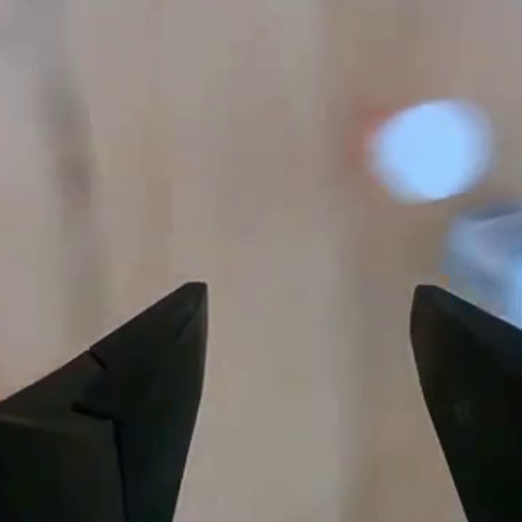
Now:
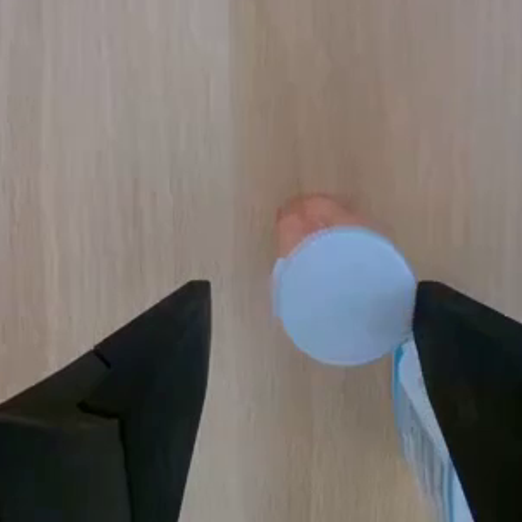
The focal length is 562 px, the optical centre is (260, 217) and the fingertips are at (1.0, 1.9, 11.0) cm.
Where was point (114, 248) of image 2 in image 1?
[225, 154]
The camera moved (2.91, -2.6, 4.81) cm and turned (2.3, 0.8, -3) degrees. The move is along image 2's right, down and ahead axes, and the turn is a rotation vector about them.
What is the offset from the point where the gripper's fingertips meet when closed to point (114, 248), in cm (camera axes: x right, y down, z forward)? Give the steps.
In image 1: (225, 154)
Lens distortion: small
Corrected for the turn = (225, 154) rotated by (-2.3, -0.8, 3) degrees = (220, 175)
Disparity in x = 220 - 114 = 106 px
Pixels from centre = 220 - 260 = -40 px
Depth = (focal length * move right - pixels from centre * move ahead) / disparity = (562 * 2.91 - (-40) * 4.81) / 106 = (1635.42 - (-192.4)) / 106 = 1827.82 / 106 = 17.2 cm
Right of the camera = (x - centre x) * depth / focal length = (114 - 260) * 17.2 / 562 = -4.5 cm
Down from the camera = (y - centre y) * depth / focal length = (248 - 217) * 17.2 / 562 = 0.9 cm
From the fingertips = (right, down, depth) - fingertips = (-4.5, 0.9, 17.2) - (1.0, 1.9, 11.0) = (-5.5, -1.0, 6.2) cm
Between the fingers? no
